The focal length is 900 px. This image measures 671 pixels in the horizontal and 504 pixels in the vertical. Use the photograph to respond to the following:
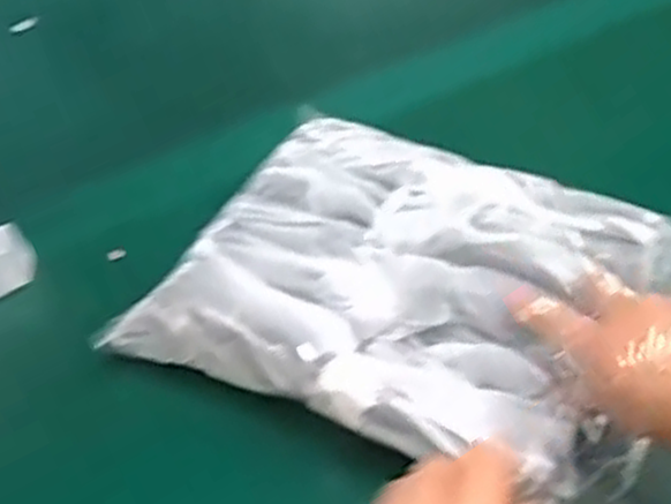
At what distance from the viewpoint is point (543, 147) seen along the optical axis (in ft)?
4.828

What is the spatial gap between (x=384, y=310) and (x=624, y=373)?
14.9 centimetres

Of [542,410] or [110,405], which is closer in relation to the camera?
[542,410]

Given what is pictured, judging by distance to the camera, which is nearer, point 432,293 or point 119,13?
point 432,293

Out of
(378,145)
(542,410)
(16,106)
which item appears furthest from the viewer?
(16,106)

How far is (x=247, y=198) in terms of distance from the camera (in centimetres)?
57.8

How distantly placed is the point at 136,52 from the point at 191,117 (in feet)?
0.477

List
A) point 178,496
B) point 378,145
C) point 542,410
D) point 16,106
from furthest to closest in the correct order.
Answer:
point 16,106 → point 178,496 → point 378,145 → point 542,410

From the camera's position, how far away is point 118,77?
1.212 metres

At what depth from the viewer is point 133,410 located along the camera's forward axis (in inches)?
27.13

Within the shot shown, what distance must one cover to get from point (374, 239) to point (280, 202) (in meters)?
0.070

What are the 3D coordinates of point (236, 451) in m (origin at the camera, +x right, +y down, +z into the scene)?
(-0.073, 0.149, 0.691)

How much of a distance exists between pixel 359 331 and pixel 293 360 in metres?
0.040

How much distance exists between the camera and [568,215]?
1.720ft

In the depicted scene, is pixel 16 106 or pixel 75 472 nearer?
pixel 75 472

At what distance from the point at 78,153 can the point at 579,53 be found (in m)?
0.742

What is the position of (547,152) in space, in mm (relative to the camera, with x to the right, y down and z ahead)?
(348, -163, 1469)

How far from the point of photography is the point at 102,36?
1.183 metres

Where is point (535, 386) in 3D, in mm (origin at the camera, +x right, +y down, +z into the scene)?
(104, 70, 471)

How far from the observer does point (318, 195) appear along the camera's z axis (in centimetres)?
56.3

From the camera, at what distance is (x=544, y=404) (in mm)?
466

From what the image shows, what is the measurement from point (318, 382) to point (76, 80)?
0.821 metres

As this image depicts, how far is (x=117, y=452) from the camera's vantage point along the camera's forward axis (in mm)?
682
